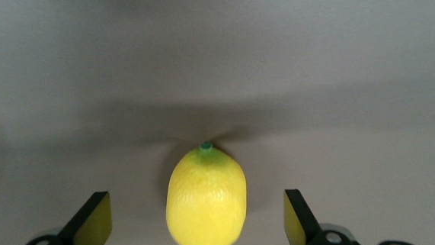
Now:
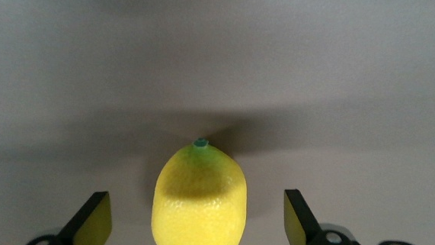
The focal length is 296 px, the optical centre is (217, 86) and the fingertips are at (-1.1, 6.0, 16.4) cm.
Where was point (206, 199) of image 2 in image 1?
[212, 193]
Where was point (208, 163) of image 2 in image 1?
[212, 163]
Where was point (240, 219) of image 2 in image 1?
[241, 209]
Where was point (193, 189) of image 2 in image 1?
[201, 185]
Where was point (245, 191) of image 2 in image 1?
[245, 185]
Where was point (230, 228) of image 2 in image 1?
[233, 217]
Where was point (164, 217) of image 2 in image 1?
[177, 209]
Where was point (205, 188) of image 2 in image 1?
[211, 184]
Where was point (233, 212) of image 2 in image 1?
[235, 203]
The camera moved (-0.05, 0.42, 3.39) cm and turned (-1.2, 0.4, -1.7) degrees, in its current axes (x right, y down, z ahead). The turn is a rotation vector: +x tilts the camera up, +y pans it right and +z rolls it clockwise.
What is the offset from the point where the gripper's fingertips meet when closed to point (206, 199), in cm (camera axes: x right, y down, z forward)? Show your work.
Match in image 1: (212, 193)
Lens distortion: small
Without the rotation = (212, 193) rotated by (1.2, -0.4, 1.7) degrees = (207, 186)
Shift in y = 186 - 199 = -13 px
Pixels from centre = 186 - 86 = 100 px
Depth = (focal length · move down - pixels from centre · move ahead) / shift = (296 · 0.42 - 100 · 3.39) / (-13) = (124.32 - 339) / (-13) = -214.68 / (-13) = 16.5 cm
Right of the camera = (x - centre x) · depth / focal length = (206 - 217) · 16.5 / 296 = -0.6 cm
Down from the camera = (y - centre y) · depth / focal length = (199 - 86) · 16.5 / 296 = 6.3 cm
Offset = (right, down, depth) - fingertips = (-0.6, 6.3, 16.5) - (-1.1, 6.0, 16.4) = (0.5, 0.3, 0.1) cm
Would the fingertips close on that exact spot? yes
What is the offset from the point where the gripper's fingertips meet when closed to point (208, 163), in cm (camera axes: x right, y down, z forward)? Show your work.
Match in image 1: (212, 163)
Lens distortion: small
Without the rotation = (212, 163) rotated by (1.2, -0.4, 1.7) degrees = (208, 156)
Shift in y = 156 - 163 = -7 px, too small to triangulate
Estimated depth ≈ 17.4 cm
Right of the camera = (x - centre x) · depth / focal length = (208 - 217) · 17.4 / 296 = -0.5 cm
Down from the camera = (y - centre y) · depth / focal length = (163 - 86) · 17.4 / 296 = 4.5 cm
Offset = (right, down, depth) - fingertips = (-0.5, 4.5, 17.4) - (-1.1, 6.0, 16.4) = (0.6, -1.5, 1.0) cm
Would the fingertips close on that exact spot? maybe
